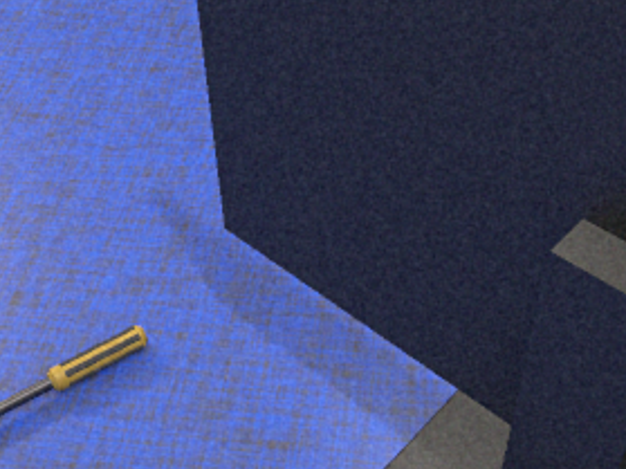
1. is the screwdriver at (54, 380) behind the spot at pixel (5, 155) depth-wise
no
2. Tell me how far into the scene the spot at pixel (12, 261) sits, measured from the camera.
0.755 m
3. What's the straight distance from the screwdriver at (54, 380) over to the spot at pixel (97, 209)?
0.187 m
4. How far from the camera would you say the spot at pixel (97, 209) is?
0.795 m
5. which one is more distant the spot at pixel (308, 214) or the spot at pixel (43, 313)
the spot at pixel (43, 313)
